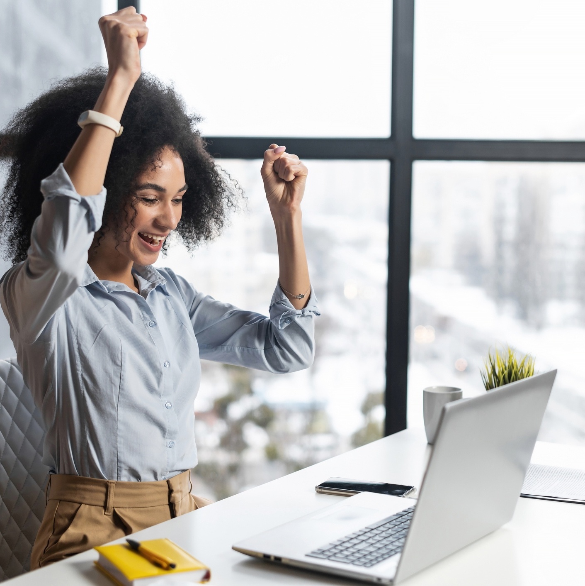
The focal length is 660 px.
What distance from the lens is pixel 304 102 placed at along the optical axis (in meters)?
2.30

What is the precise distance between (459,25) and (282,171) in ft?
3.53

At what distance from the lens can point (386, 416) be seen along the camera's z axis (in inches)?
92.8

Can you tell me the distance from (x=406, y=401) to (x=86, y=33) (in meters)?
1.73

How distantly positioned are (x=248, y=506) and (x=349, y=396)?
1.29m

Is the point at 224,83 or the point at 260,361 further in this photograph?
the point at 224,83

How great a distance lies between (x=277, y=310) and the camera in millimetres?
1630

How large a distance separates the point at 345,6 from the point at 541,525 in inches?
71.9

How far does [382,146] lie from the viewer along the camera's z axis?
2252 millimetres

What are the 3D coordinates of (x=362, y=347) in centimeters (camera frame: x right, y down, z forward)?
(26, 20, 239)

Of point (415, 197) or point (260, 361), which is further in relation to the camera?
point (415, 197)

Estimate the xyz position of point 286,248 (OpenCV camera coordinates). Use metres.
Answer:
(-0.02, -0.11, 1.63)

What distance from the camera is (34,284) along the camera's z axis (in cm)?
107

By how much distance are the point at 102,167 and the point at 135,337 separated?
44 cm

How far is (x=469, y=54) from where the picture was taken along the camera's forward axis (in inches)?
89.0

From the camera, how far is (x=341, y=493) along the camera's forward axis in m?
1.23

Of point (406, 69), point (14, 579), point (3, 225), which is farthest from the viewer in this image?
point (406, 69)

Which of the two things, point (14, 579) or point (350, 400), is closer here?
point (14, 579)

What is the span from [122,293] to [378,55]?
1359mm

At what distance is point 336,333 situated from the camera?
2.39m

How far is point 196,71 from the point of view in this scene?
7.54 ft

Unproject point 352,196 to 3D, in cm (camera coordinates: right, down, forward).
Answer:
(21, -34, 233)

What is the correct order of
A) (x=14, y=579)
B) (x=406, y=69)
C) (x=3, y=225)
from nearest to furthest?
(x=14, y=579) < (x=3, y=225) < (x=406, y=69)
